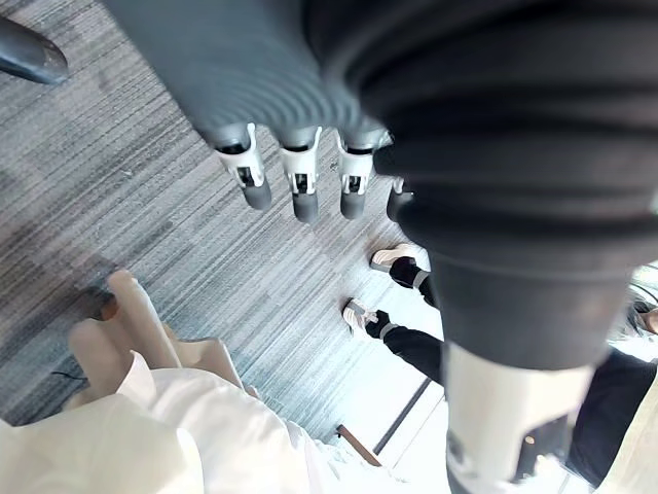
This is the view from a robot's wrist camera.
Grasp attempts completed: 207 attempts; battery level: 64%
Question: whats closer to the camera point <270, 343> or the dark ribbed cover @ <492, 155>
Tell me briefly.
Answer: The dark ribbed cover @ <492, 155> is in front.

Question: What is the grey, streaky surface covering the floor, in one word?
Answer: Carpet

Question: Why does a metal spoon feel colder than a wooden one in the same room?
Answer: Metal conducts heat away from your hand faster than wood does.

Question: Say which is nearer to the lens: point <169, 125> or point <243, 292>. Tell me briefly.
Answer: Going with point <169, 125>.

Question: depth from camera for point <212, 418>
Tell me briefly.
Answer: The depth is 33.7 cm.

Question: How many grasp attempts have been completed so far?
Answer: 207 grasp attempts have been completed.

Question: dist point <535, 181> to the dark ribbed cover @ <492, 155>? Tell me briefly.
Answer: The distance is about 0.8 cm.

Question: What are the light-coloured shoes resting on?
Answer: The grey carpet

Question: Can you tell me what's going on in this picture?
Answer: A robot hand with grey-tipped fingers and a black ribbed sleeve hangs over a grey streaked carpet, with a person in dark trousers standing nearby and pale draped material at the lower left.

